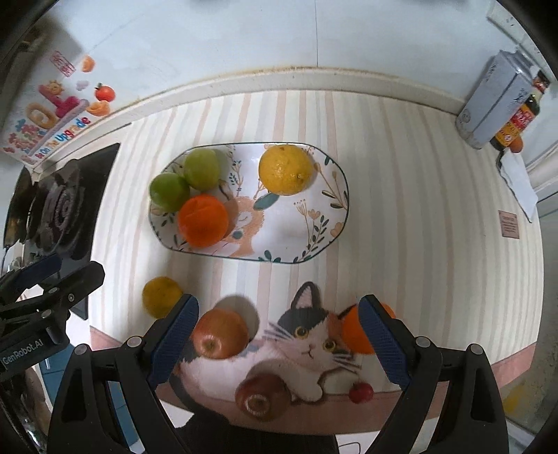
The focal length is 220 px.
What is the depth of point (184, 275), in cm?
28.2
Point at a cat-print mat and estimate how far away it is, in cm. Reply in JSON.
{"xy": [313, 348], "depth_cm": 24.0}
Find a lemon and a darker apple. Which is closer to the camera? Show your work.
Lemon: at (286, 169), depth ≈ 22.1 cm
Darker apple: at (261, 396), depth ≈ 18.6 cm
Depths: 18.6 < 22.1
Answer: darker apple
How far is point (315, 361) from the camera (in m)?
0.236
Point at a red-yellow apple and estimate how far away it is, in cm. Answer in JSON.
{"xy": [220, 334], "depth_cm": 20.3}
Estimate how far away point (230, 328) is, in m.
0.212
